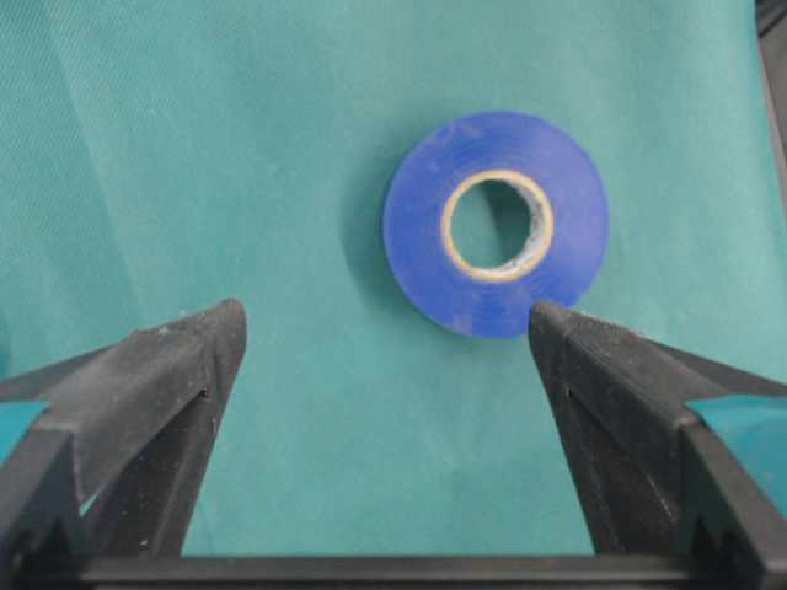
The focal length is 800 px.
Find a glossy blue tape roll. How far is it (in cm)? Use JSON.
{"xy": [514, 148], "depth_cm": 25.8}
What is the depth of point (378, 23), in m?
0.273
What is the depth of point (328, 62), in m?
0.273
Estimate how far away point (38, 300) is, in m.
0.273
